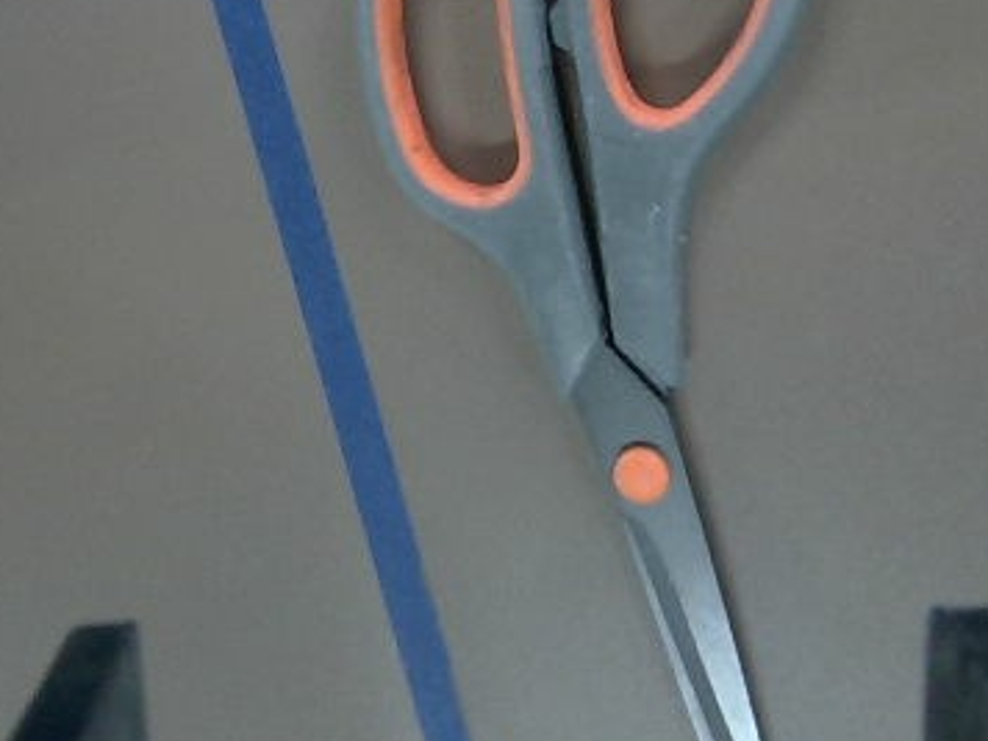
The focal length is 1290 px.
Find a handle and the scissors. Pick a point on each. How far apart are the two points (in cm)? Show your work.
Handle: pixel (520, 220), depth ~ 22.5 cm
Scissors: pixel (595, 256), depth ~ 23.1 cm
Gap across the image ~ 1.5 cm
Depth gap = 23.1 - 22.5 = 0.6 cm
Straight-line distance = sqrt(gap across the image**2 + depth gap**2) = sqrt(1.5**2 + 0.6**2) = 1.6 cm
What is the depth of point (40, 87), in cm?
25.9
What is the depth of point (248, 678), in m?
0.27
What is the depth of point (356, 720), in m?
0.26
